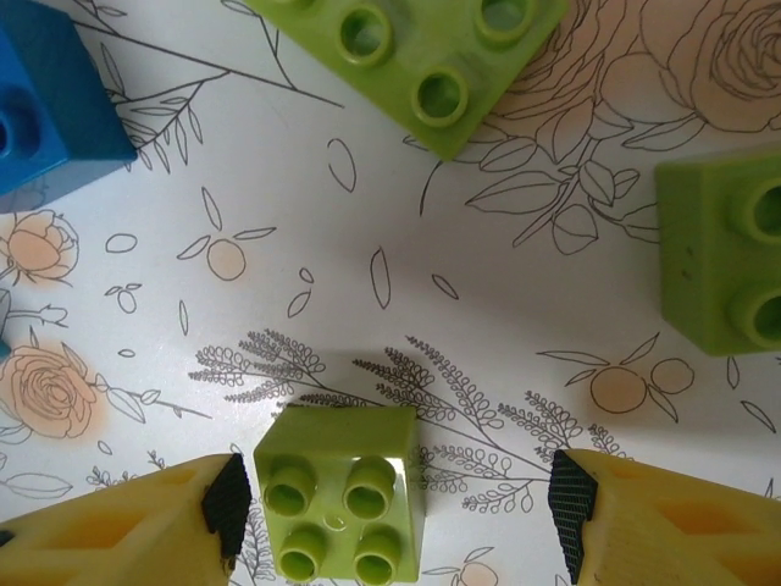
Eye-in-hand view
Q1. Is the blue brick @ (49, 110) leftward or rightward of the gripper?
A1. From what I can see, left.

Q2. Left or right of the claw is the small lime brick @ (342, 501)?
A2. From what I can see, left.

Q3. To aim straight at the blue brick @ (49, 110), how far up or down in the gripper's own frame should the gripper travel, in cm?
A3. 6.6 centimeters up in the tool frame.

